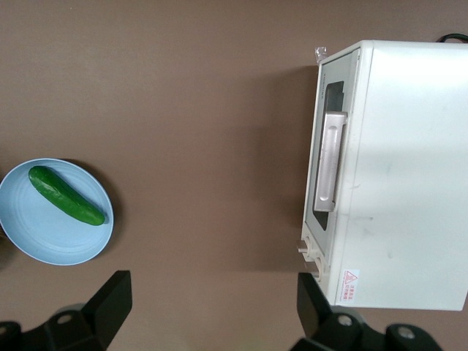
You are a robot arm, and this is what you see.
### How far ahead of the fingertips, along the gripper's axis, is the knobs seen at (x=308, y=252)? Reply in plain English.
The fingertips would come level with the knobs seen at (x=308, y=252) after a forward move of 13.2 inches.

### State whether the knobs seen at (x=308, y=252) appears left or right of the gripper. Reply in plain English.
The lateral correction needed for the knobs seen at (x=308, y=252) is to the right.

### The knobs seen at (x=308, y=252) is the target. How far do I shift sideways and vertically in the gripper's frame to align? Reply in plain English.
The alignment correction needed for the knobs seen at (x=308, y=252) in the gripper's own frame is 5.3 inches right and 5.0 inches down.

